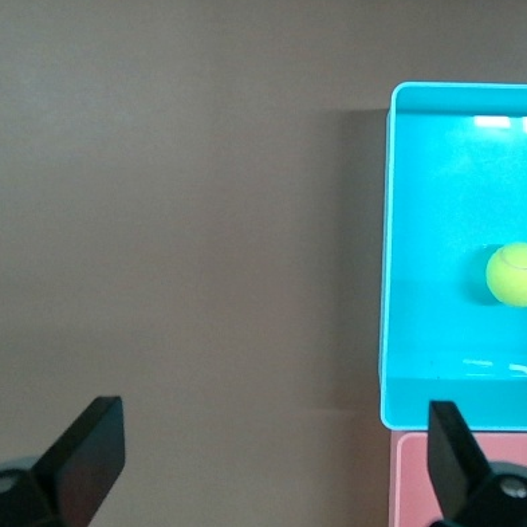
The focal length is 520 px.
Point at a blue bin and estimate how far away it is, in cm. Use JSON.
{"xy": [411, 248], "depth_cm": 57.2}
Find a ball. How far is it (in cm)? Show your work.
Location: (519, 274)
Endpoints: (520, 243), (520, 307)
Span in pixels = 307 - 243 = 64 px
Physical span ≈ 6.5 cm
Distance from the camera = focal length * physical span / span in pixels = 520 * 6.5 / 64 = 52.8 cm
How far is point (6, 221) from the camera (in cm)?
57.0
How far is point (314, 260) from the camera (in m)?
0.572
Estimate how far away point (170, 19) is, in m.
0.553
